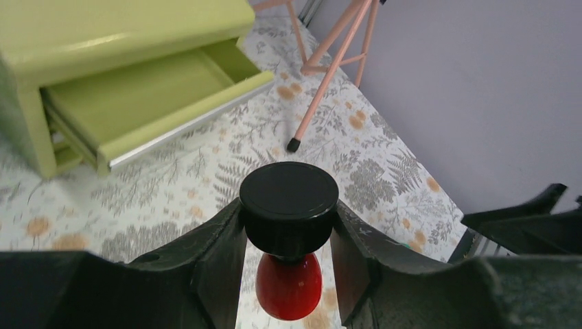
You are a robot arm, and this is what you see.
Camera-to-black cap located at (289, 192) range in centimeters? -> 12.3
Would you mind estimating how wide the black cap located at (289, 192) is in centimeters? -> 3.8
